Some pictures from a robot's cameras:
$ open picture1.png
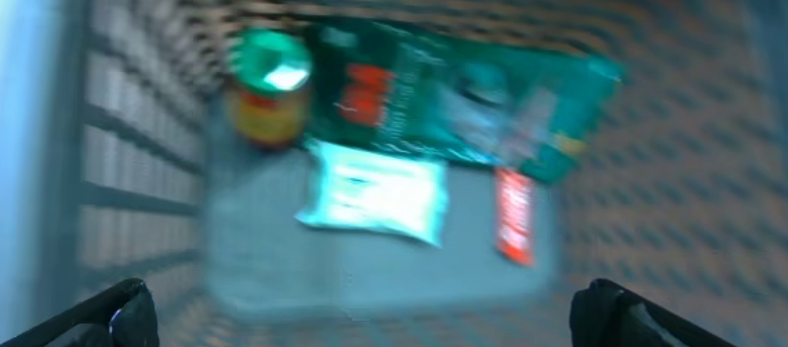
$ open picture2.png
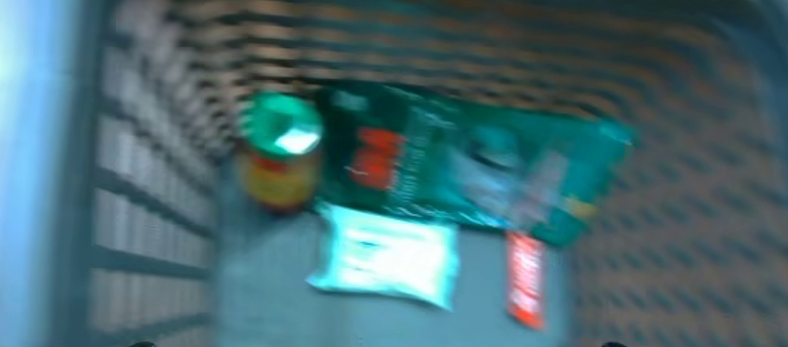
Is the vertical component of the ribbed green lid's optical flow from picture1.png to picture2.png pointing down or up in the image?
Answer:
down
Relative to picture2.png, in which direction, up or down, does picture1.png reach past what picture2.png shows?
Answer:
down
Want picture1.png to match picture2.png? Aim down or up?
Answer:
up
